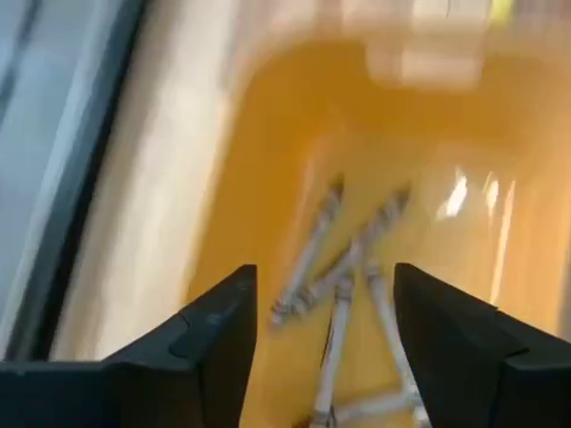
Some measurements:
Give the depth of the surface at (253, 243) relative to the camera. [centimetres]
It's 19.4 cm away.
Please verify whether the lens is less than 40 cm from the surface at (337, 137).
yep
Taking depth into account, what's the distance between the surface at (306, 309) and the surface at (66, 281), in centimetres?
I'd say 16.1 cm.
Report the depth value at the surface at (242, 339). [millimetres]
The surface at (242, 339) sits about 83 mm away.
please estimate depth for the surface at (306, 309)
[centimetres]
Approximately 20.6 cm.
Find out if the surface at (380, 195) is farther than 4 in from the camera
yep
